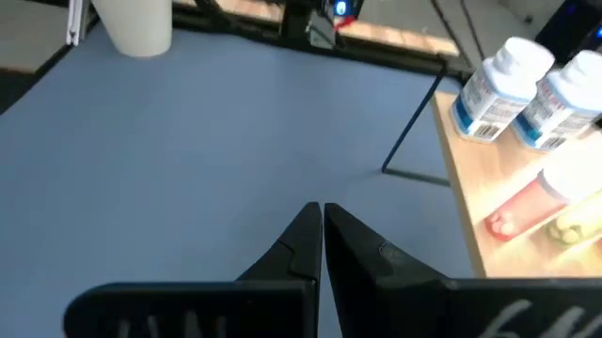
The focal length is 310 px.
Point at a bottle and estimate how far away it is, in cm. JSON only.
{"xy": [499, 93], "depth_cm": 25.3}
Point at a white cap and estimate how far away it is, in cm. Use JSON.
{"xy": [523, 59], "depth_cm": 23.7}
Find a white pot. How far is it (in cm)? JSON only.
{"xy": [136, 19], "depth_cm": 46.8}
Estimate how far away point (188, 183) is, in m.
0.384
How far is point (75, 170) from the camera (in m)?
0.368
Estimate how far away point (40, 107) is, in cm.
42.0
